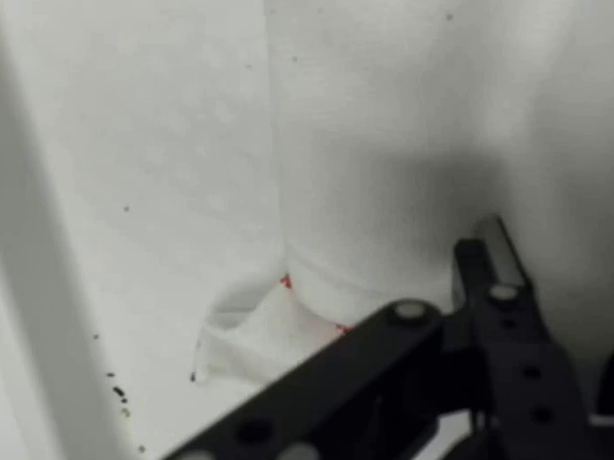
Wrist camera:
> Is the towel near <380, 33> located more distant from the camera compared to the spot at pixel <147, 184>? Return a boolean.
false
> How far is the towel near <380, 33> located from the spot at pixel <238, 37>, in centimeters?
approximately 4.9 centimeters
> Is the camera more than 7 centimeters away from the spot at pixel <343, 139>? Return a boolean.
true
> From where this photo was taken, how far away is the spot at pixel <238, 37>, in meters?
approximately 0.190 meters
